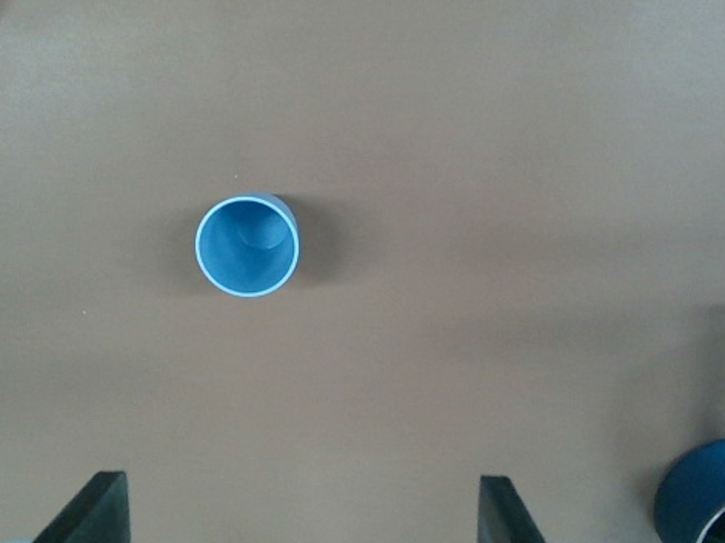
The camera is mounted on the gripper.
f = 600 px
[INFO] side shift to align with the light-blue cup seen at (247,240): Left 8 centimeters
[INFO] Hand cam up/down from the tool axis for the light-blue cup seen at (247,240): Up
[INFO] remaining stroke from the gripper tips to the light-blue cup seen at (247,240): 41 centimeters
